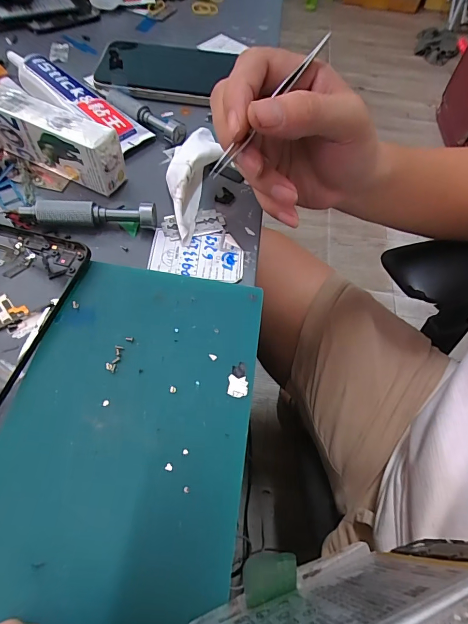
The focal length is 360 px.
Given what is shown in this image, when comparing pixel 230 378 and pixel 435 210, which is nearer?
pixel 230 378

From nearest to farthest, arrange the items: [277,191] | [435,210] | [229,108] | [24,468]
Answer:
1. [24,468]
2. [229,108]
3. [277,191]
4. [435,210]

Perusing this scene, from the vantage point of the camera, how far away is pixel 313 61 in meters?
0.212

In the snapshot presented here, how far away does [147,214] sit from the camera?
233mm

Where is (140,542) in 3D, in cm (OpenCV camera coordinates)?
(-3.6, 8.9, 14.1)

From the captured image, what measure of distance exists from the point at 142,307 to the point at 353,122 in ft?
0.527

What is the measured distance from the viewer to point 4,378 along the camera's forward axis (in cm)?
18.5

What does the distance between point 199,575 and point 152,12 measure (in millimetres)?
518

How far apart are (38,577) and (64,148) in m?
0.230

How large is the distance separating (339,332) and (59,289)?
326 mm

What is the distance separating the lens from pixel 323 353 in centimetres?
44.6

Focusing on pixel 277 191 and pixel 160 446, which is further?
pixel 277 191

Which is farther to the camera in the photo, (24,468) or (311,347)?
(311,347)

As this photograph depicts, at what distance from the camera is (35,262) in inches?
8.73

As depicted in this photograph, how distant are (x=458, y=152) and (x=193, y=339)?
1.104 ft

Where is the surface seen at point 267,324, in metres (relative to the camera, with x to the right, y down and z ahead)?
(0.044, 0.017, 0.486)

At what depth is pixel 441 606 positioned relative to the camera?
0.088 meters

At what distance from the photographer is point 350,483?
16.64 inches

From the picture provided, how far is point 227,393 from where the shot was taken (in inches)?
6.85

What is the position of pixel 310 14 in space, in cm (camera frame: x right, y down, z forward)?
(44.0, -170.8, 208.8)

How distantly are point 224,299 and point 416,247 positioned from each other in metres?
0.313

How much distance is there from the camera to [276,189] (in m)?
0.224

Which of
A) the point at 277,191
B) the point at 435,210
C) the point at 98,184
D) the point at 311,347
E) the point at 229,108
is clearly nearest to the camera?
the point at 229,108
